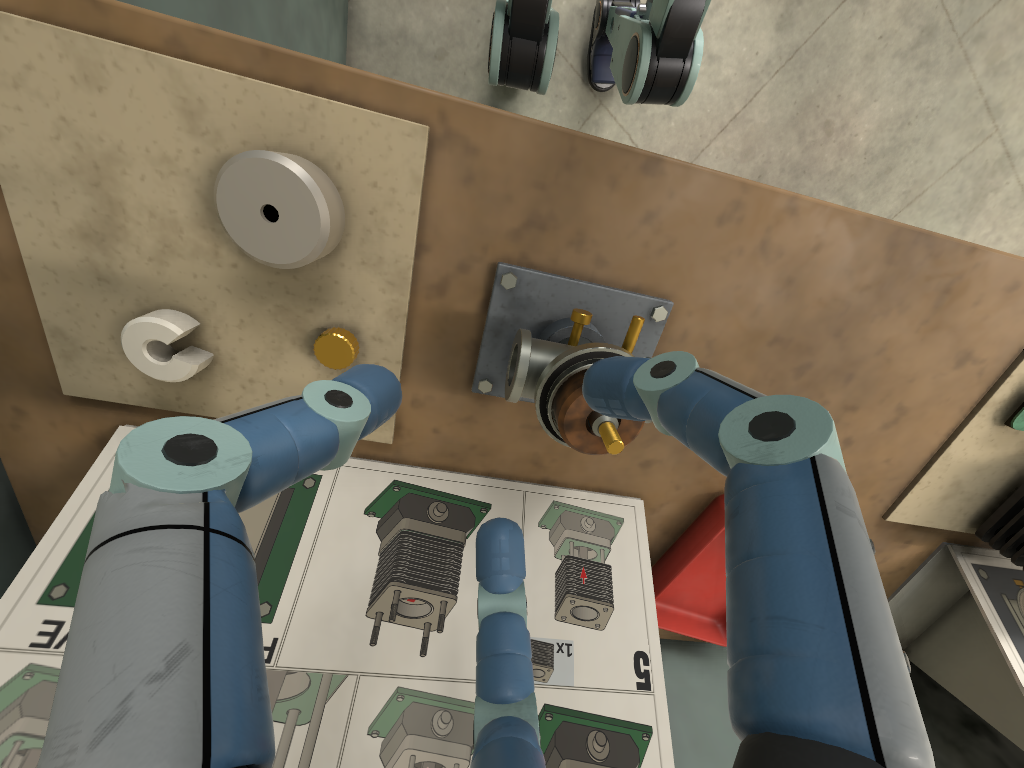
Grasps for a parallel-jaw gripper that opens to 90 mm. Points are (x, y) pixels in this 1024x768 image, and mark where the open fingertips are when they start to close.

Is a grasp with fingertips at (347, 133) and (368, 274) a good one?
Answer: No

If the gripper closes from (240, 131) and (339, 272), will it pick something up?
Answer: Yes

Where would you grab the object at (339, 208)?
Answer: [[260, 128], [314, 278]]

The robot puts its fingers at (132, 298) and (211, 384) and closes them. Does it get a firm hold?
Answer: Yes

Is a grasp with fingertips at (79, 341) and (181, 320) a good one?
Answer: No

